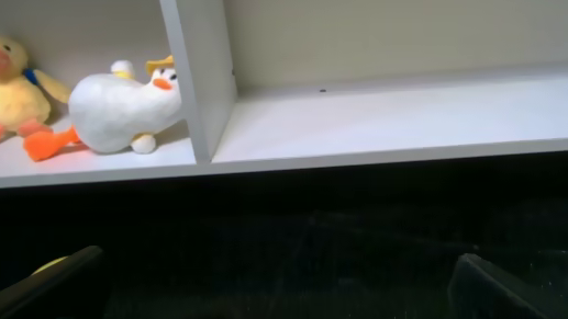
the white plush duck seen at (123, 110) distance from viewpoint: 12.7 in
the white plush duck seen at (123, 110) lateral side: left
gripper tip distance to the yellow plush duck seen at (2, 88): 17.1 in
